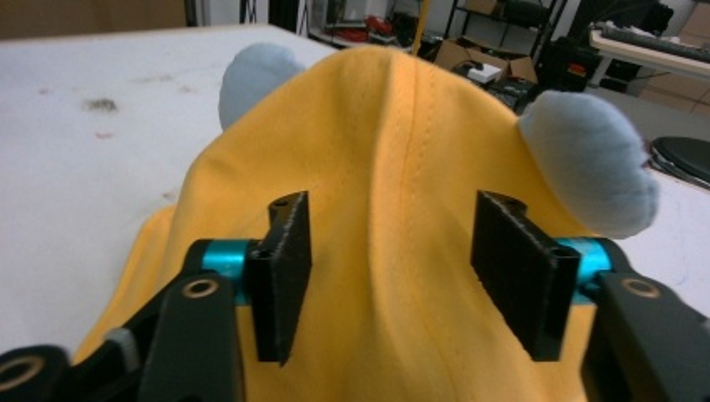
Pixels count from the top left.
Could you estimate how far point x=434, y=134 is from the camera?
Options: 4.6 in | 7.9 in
4.6 in
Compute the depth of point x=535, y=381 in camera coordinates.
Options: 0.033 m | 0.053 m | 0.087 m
0.087 m
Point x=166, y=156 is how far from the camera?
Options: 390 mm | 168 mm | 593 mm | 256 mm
256 mm
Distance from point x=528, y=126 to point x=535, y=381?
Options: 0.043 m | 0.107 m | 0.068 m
0.068 m
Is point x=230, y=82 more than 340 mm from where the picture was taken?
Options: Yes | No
No
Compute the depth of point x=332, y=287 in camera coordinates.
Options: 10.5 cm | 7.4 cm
10.5 cm
